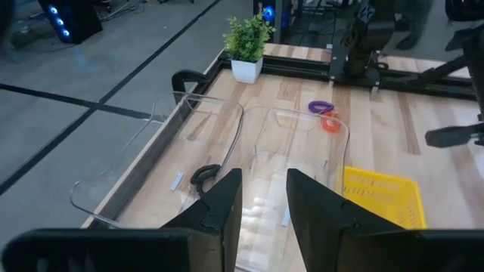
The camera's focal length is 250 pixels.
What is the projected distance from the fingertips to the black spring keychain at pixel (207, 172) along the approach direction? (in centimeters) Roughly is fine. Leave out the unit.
30

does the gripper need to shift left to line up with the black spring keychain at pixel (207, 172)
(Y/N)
Y

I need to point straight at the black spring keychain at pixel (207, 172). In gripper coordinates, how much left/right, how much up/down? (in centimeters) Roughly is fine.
left: 8 and down: 16

